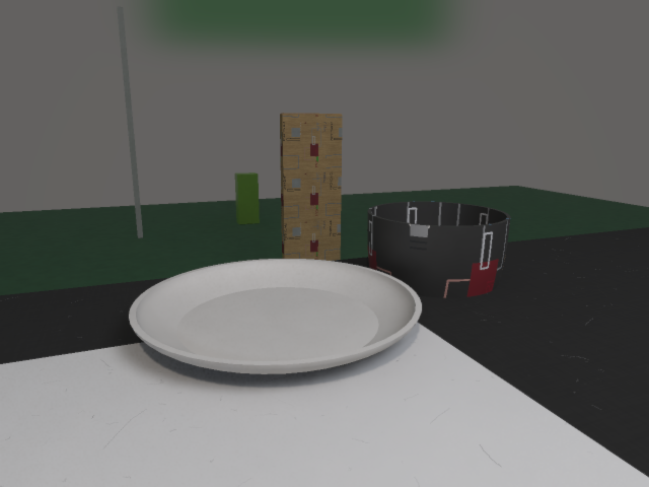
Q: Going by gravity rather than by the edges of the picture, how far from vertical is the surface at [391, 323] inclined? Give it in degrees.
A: 63
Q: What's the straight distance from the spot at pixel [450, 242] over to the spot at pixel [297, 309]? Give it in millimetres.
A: 148
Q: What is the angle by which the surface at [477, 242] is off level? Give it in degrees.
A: 89
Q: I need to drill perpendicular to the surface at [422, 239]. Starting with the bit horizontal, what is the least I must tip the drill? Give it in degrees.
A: 1
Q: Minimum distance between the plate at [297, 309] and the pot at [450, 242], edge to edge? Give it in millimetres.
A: 20
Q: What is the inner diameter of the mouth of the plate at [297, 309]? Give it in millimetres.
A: 211
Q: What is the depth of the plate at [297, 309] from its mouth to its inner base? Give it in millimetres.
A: 19
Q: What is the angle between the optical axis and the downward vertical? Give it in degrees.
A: 76
